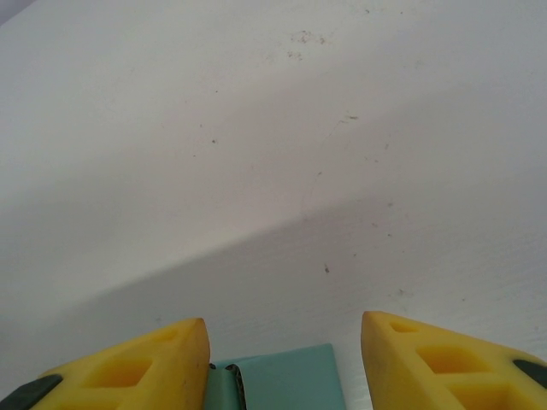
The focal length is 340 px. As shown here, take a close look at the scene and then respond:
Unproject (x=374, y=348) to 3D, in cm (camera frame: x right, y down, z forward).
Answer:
(2.5, 3.6, 8.3)

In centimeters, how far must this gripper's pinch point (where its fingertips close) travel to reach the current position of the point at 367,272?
9.9

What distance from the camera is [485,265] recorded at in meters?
0.160

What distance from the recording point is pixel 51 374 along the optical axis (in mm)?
66

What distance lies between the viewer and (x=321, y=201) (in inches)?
7.95

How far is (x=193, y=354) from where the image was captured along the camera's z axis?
0.082 meters

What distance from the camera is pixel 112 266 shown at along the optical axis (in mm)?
250

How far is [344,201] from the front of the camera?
0.644ft

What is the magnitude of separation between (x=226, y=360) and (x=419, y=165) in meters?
0.158

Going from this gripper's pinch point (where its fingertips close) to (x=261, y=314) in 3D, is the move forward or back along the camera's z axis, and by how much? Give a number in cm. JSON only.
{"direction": "forward", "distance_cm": 10.2}

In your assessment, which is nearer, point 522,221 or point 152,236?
point 522,221

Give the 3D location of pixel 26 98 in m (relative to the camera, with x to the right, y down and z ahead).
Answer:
(-0.277, -0.118, 0.368)

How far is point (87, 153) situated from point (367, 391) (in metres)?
0.291

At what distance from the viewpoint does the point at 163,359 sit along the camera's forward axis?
0.070m

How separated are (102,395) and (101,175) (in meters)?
0.261

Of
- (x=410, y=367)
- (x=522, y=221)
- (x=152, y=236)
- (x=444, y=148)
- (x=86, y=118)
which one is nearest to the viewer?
(x=410, y=367)

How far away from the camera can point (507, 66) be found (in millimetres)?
182

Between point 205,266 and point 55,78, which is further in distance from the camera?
point 55,78

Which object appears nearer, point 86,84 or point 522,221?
point 522,221

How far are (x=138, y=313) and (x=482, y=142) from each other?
23.8 centimetres

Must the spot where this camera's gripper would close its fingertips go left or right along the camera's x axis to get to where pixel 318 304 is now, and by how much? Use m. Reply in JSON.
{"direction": "right", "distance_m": 0.023}

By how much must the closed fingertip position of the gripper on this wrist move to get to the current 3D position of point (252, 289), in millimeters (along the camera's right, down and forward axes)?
(-15, 16, 109)

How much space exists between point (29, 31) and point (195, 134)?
1.083ft

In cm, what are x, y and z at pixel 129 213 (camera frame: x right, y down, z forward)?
(-11.3, 0.7, 25.9)

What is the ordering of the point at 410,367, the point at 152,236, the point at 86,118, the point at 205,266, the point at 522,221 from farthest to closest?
the point at 86,118 → the point at 152,236 → the point at 205,266 → the point at 522,221 → the point at 410,367

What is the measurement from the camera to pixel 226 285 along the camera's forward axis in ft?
0.688

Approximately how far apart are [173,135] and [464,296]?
0.738 feet
